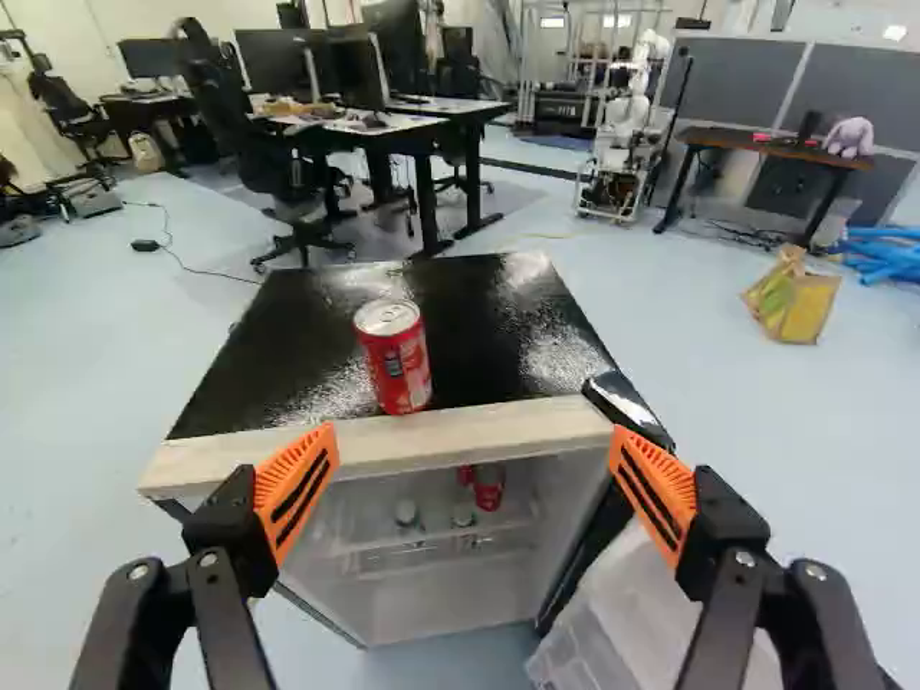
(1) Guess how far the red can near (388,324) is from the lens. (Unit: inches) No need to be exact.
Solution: 11 in
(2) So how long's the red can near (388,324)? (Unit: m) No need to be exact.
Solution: 0.11 m
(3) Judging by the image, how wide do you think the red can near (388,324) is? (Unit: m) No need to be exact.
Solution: 0.05 m
